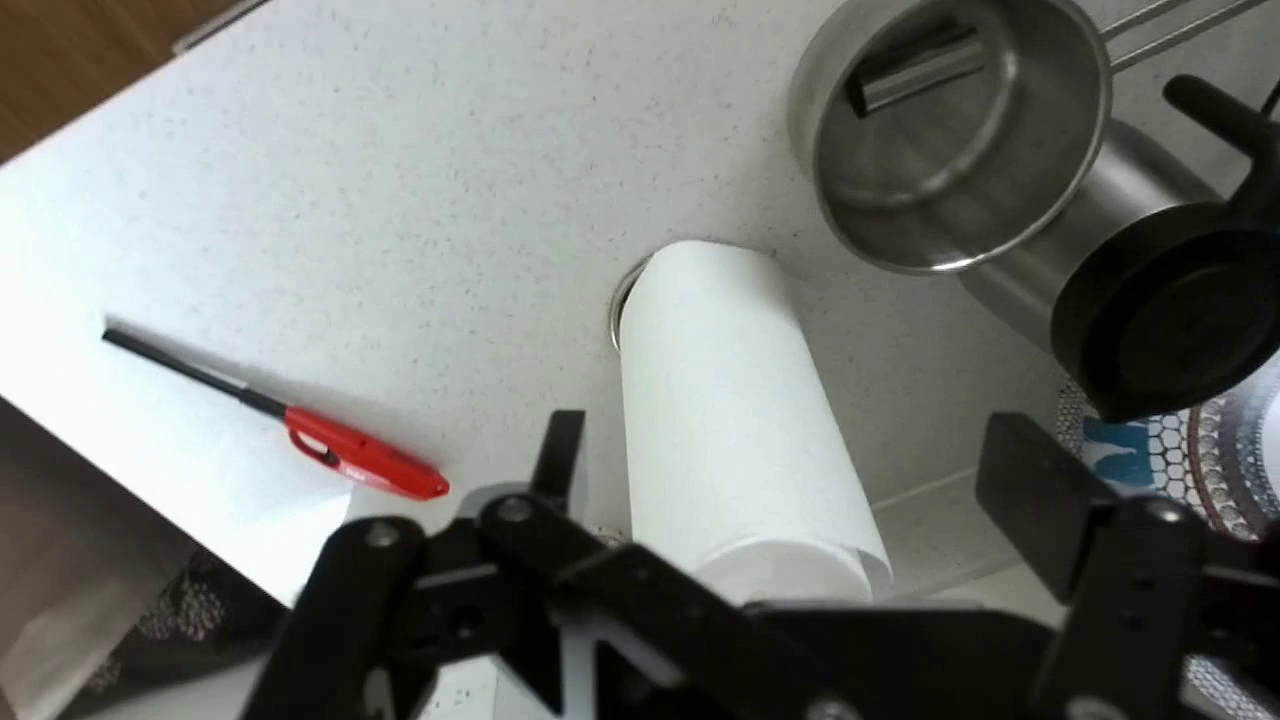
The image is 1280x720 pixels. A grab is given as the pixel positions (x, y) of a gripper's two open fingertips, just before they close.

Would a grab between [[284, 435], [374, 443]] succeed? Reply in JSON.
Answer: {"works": false, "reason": "finger_hits_object"}

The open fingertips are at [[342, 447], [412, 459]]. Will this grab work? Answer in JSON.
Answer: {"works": false, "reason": "too_narrow"}

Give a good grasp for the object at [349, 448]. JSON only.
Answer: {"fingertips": [[337, 479], [375, 417]]}

